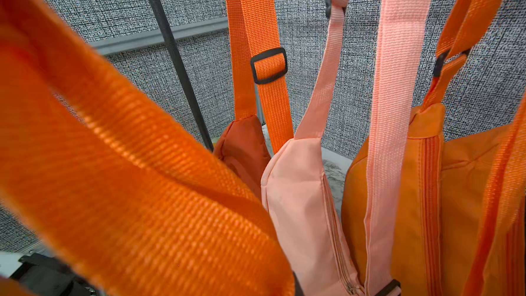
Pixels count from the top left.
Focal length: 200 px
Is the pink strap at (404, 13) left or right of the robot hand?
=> right
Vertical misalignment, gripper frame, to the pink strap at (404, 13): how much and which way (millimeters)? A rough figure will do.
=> up by 116
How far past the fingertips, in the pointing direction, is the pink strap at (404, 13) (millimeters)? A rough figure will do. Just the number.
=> 95
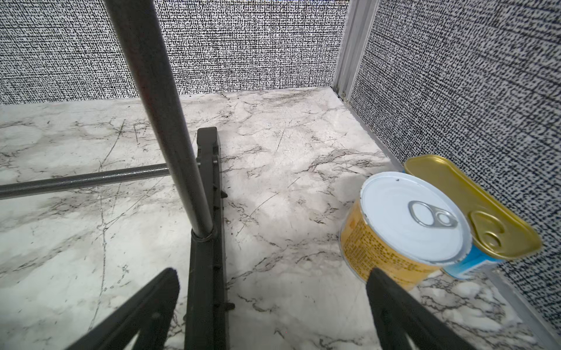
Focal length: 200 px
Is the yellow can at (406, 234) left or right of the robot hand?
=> right
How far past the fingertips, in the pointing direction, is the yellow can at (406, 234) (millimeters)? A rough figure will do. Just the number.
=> 42
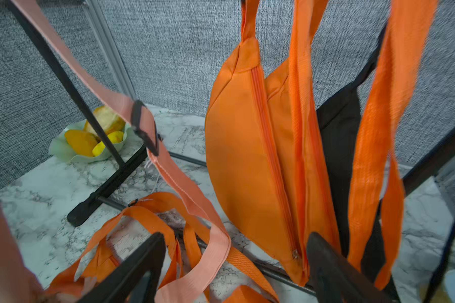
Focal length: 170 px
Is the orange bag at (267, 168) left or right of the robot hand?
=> right
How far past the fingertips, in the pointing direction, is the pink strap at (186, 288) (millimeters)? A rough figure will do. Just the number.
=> 88
